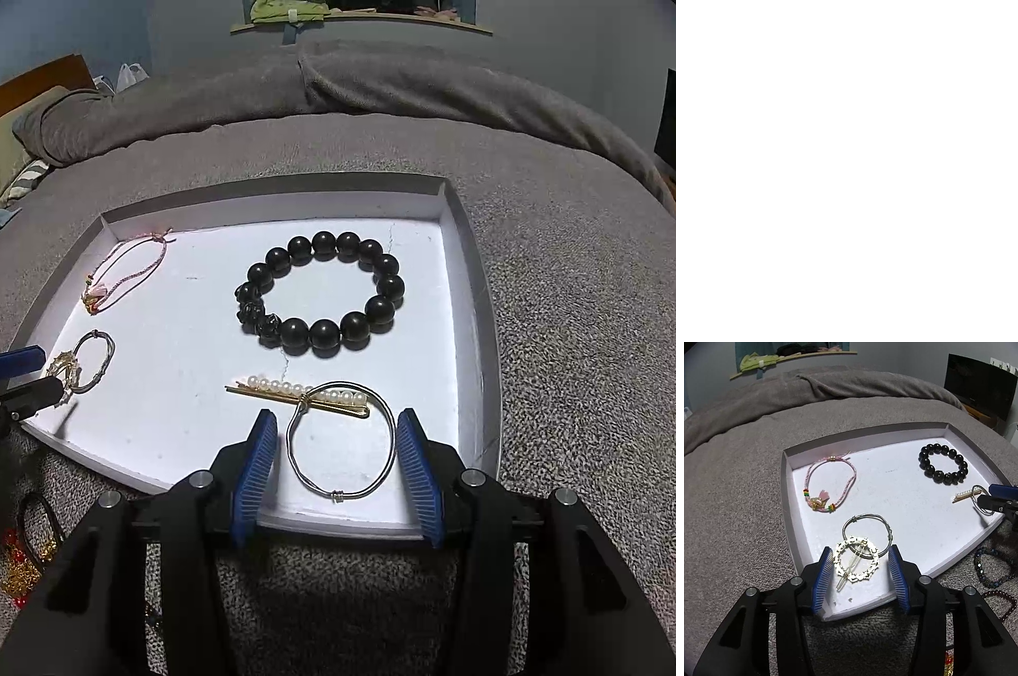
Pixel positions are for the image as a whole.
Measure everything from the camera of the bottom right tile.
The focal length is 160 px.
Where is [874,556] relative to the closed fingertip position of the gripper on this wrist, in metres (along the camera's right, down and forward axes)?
(0.012, 0.004, 0.000)

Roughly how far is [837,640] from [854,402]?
56.6 cm

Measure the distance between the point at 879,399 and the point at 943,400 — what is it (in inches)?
14.48

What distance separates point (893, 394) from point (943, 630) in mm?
705

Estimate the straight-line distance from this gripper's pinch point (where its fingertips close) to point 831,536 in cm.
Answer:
3.4

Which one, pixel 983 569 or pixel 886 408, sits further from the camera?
pixel 886 408

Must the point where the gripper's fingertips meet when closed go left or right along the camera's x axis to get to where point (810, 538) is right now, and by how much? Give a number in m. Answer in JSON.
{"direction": "left", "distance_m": 0.047}

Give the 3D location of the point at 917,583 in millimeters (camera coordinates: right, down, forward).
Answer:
(34, 39, 71)

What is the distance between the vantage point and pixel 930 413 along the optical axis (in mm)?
390

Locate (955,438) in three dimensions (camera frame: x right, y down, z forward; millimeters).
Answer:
(194, -135, 227)

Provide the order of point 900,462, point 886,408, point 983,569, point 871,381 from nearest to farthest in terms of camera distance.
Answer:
1. point 983,569
2. point 900,462
3. point 886,408
4. point 871,381

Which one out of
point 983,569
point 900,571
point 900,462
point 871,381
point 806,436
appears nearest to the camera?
point 900,571

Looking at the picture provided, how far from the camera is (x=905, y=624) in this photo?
0.09m

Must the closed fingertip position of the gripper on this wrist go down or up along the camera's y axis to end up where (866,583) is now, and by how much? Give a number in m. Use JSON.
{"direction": "down", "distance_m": 0.024}

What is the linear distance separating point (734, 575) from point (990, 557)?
0.27 m

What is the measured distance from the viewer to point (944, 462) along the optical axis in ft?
0.69

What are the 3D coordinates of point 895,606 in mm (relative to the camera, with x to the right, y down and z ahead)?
(33, 75, 102)

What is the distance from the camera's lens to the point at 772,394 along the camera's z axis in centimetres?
41.1

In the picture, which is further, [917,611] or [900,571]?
[900,571]

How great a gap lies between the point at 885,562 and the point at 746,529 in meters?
0.16

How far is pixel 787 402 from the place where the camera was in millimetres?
435

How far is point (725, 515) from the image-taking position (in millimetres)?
171

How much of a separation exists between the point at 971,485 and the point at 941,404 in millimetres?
584

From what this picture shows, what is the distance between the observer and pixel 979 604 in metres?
0.05

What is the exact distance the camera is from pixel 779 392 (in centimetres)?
41.5

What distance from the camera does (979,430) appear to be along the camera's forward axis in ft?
1.12

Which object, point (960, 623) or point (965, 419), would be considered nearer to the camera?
point (960, 623)
